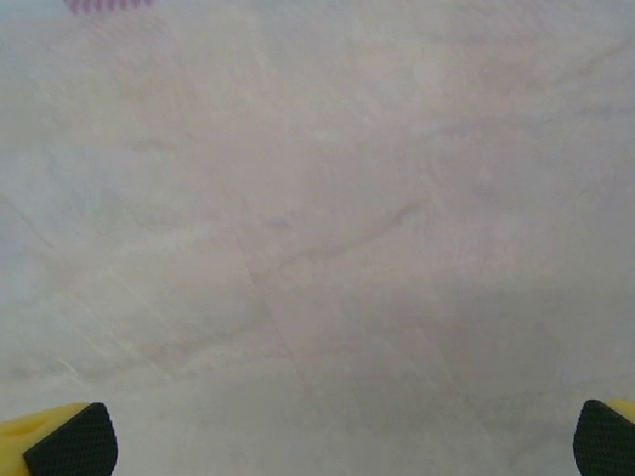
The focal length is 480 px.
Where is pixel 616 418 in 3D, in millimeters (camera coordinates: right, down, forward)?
(50, 30, 77)

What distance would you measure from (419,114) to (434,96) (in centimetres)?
1.9

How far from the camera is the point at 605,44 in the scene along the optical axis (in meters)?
0.300

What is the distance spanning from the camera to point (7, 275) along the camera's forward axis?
269 millimetres

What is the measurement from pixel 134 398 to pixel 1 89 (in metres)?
0.304

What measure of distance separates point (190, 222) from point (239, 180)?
38mm

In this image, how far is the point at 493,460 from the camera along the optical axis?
173mm

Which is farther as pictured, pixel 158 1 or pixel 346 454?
pixel 158 1

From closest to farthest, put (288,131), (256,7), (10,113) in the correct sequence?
1. (288,131)
2. (10,113)
3. (256,7)

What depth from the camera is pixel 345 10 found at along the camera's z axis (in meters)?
0.372

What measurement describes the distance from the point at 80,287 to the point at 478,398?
0.673 feet

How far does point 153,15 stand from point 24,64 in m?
0.112

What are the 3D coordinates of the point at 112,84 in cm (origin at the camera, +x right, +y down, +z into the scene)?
(-15.3, -11.5, 36.3)

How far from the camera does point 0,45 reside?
42.7 cm

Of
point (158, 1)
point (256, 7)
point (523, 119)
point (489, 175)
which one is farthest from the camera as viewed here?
point (158, 1)

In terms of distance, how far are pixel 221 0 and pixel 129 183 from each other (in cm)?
20.9

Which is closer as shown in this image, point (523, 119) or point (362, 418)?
point (362, 418)

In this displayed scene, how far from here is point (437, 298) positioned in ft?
0.709

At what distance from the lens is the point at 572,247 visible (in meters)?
0.220

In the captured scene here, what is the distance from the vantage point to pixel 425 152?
0.270 m

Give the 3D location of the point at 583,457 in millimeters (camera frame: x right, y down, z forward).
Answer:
(51, 42, 87)

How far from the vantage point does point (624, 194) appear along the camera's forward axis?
23.1 cm

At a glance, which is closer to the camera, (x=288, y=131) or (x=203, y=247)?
(x=203, y=247)
